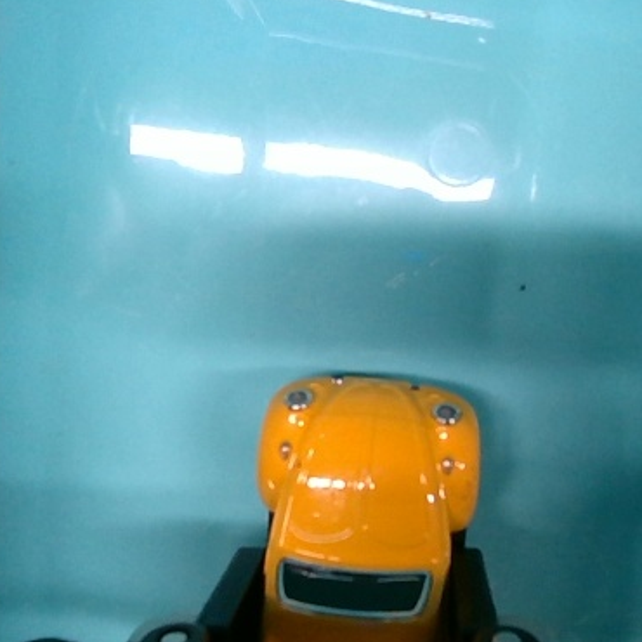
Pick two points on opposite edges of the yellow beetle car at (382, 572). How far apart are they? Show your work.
Actual size ≈ 3.6 cm
Opposite edges: (265, 569), (447, 575)
Size in the image = √((447 - 265)² + (575 - 569)²) = 182 px
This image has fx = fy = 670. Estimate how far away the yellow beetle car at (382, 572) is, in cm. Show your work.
Depth = focal length × actual size / size in the image = 670 × 3.6 / 182 = 13.3 cm
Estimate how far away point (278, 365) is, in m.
0.168
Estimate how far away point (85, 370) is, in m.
0.170
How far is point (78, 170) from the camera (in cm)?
16.0
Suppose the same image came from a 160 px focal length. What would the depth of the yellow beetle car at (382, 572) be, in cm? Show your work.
Depth = focal length × actual size / size in the image = 160 × 3.6 / 182 = 3.2 cm
